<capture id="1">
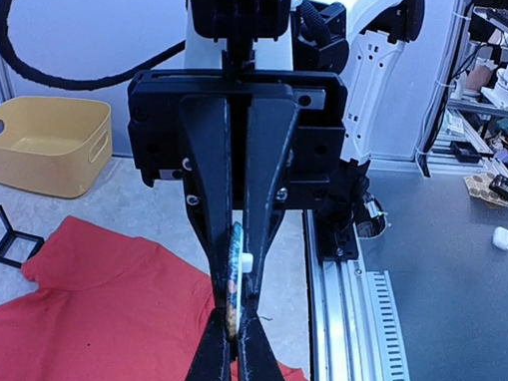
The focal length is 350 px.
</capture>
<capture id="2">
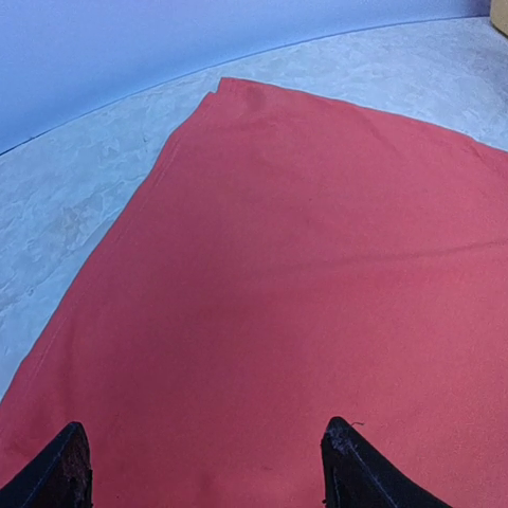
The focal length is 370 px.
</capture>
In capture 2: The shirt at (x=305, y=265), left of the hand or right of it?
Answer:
Right.
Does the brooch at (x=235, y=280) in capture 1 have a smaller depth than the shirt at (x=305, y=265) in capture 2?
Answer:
Yes.
